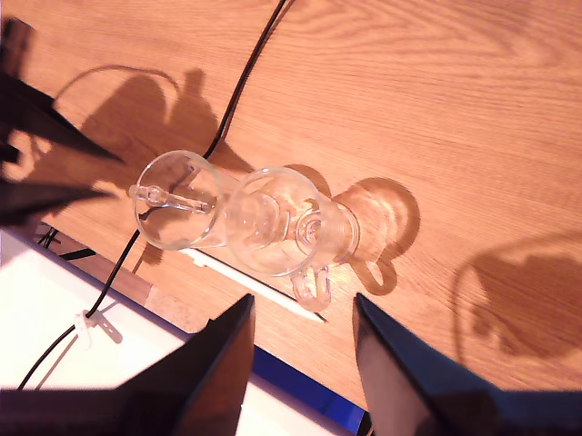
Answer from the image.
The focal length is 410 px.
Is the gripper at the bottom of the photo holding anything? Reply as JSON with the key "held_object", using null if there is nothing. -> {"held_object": null}
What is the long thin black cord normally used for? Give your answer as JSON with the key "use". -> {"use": "carrying electrical power or data"}
Guess how far the pen at (255, 282) is from the lens. Report lengths in meters. Just the number. -> 0.351
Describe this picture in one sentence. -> Clear glass vessels stand on a wood-grain surface beside a thin white stick and a white object with a blue edge, with dark gripper fingers reaching in.
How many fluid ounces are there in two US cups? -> Two US cups hold 16 US fluid ounces.
distance from camera to the spot at pixel (327, 361)? Report lengths in meters. Just the number. -> 0.326
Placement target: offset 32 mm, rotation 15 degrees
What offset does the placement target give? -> 32 mm
